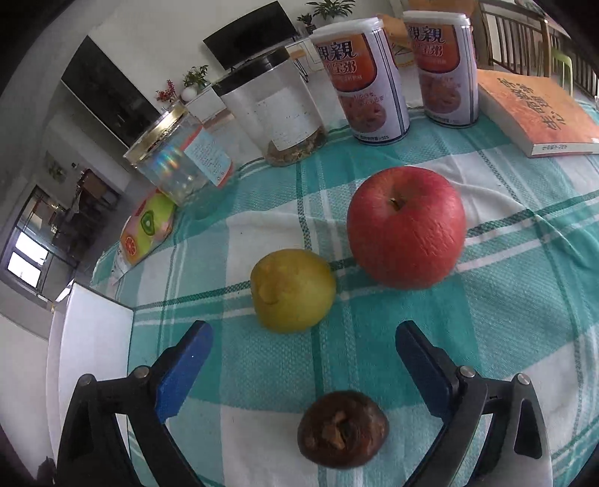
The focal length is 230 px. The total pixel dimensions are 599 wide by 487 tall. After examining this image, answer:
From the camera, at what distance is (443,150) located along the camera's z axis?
0.16 m

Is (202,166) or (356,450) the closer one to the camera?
(356,450)

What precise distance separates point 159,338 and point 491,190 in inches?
13.10

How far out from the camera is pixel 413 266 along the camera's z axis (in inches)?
3.71

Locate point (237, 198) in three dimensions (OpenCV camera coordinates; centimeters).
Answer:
(-7.3, -6.6, 24.2)

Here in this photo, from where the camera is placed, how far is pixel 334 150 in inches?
8.41

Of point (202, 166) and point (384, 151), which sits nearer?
point (384, 151)

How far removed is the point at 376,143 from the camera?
0.19 meters

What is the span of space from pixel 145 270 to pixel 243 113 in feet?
0.81

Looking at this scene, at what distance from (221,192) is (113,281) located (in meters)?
0.28

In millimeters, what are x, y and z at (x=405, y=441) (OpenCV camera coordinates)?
(56, 100, 86)

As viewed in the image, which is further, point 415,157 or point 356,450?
point 415,157

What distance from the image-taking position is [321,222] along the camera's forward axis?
17.7 centimetres

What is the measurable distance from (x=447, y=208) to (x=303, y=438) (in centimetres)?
13.1

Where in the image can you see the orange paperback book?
(538,112)

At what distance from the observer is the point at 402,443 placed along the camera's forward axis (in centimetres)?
8.6

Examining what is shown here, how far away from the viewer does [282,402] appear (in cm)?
12.6

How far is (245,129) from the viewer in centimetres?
20.8

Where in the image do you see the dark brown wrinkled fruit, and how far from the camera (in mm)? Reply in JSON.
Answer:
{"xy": [342, 434], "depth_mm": 83}
